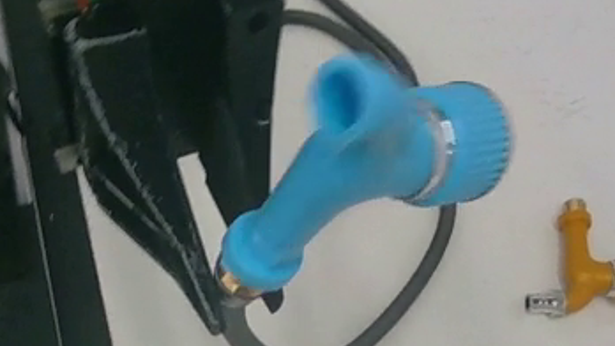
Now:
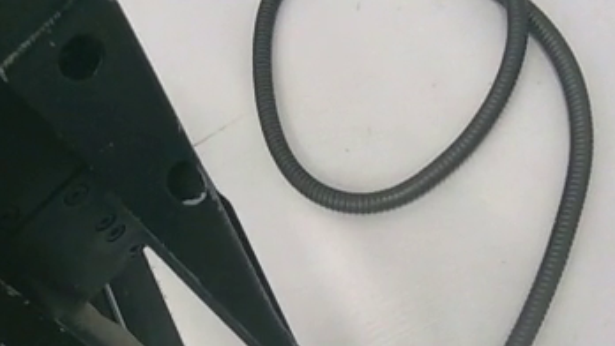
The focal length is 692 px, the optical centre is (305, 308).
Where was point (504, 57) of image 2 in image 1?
hidden
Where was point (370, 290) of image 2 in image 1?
hidden
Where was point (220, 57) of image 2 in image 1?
hidden
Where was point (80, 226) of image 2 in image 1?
[193, 105]
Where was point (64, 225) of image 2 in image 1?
[189, 100]
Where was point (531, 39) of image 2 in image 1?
hidden
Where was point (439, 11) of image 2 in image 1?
hidden
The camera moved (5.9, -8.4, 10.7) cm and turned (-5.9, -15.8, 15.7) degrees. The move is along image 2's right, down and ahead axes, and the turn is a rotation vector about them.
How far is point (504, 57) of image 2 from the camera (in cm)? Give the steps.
In image 1: hidden, so can't triangulate
Estimated depth: about 44.3 cm
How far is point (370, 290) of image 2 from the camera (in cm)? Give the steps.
In image 1: hidden, so can't triangulate
Estimated depth: about 43.4 cm
